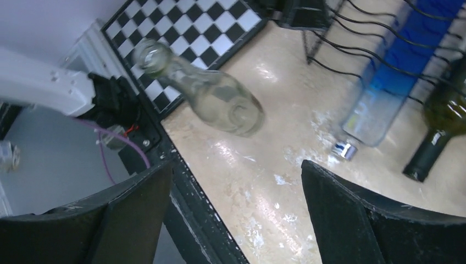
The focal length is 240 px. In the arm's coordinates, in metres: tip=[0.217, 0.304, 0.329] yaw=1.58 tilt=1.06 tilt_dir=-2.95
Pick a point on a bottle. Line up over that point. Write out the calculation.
Bottle: pixel (223, 104)
Spot straight below the gripper: (287, 184)
Error right in the image: about -0.057 m
Error up in the image: about 0.099 m
Image right, in the arm's axes = (cos(yaw), sin(yaw)) = (cos(1.58), sin(1.58)) = (-0.009, 1.000)
Image up, in the arm's axes = (-sin(yaw), cos(yaw)) = (-1.000, -0.009)
Move = error right * image right + error up * image up = -0.057 * (-0.009, 1.000) + 0.099 * (-1.000, -0.009) = (-0.098, -0.058) m
Target = tip + move = (0.217, 0.304) + (-0.098, -0.058) = (0.119, 0.246) m
Distance to move = sqrt((-0.098)^2 + (-0.058)^2) = 0.114 m
Lined up to begin with (within 0.02 m)? 0.114 >= 0.02, so no
